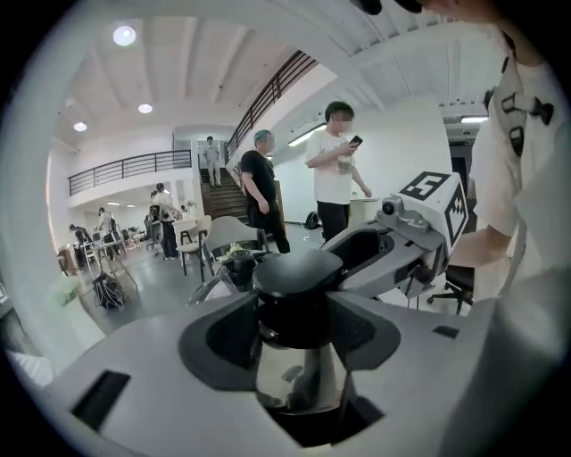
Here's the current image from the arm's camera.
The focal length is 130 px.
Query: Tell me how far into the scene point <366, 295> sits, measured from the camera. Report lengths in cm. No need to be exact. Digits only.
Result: 11
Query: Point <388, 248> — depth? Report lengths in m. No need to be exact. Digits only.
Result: 0.12
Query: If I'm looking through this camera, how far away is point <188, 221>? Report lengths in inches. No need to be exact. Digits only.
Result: 77
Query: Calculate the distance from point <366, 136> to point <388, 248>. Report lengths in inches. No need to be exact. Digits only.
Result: 120
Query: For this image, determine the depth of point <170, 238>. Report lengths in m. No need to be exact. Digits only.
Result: 2.34
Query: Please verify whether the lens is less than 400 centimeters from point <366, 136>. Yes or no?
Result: yes
